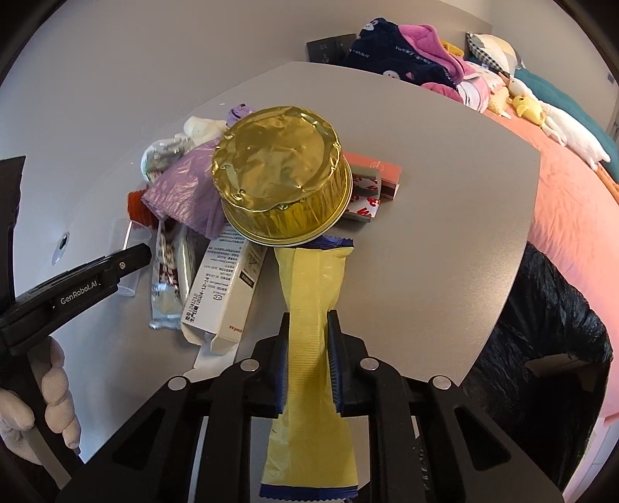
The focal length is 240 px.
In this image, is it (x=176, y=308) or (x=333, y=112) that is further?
(x=333, y=112)

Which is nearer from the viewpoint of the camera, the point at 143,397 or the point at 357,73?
the point at 143,397

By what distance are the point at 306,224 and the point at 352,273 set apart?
0.151 ft

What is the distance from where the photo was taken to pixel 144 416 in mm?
46

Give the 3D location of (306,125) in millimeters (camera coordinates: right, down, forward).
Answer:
(-2, -70, 110)

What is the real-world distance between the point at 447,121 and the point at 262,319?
285 millimetres

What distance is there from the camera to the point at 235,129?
0.370 ft

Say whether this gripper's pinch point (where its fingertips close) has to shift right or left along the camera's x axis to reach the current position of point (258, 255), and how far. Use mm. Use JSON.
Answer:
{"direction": "left", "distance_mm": 34}

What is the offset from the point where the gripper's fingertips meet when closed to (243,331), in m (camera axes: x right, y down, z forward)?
(-0.042, 0.007, 0.009)

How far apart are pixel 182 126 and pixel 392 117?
309mm

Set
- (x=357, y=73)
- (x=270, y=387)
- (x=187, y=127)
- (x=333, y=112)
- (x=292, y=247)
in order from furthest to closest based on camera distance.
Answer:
1. (x=357, y=73)
2. (x=333, y=112)
3. (x=187, y=127)
4. (x=292, y=247)
5. (x=270, y=387)

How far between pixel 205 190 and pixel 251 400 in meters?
0.129

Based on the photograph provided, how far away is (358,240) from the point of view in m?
0.155

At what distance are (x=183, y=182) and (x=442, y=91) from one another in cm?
44.4

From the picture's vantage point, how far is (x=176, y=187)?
13.4cm

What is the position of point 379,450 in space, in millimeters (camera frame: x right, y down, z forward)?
(17, 46, 42)

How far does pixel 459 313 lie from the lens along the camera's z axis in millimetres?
123

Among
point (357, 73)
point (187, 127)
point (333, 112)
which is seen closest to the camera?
point (187, 127)

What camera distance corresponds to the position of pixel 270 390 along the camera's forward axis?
0.069 meters

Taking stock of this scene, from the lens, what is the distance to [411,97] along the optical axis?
0.243 metres

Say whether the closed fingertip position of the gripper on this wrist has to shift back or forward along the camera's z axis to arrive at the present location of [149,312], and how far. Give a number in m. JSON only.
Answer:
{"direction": "forward", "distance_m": 0.024}

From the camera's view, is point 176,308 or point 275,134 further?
point 176,308

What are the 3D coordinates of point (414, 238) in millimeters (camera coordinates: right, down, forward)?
(71, -15, 150)

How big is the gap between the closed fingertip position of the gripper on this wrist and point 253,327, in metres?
0.037

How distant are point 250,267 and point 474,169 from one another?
0.212 meters

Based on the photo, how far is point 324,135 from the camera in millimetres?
109

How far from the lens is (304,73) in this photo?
1.060ft
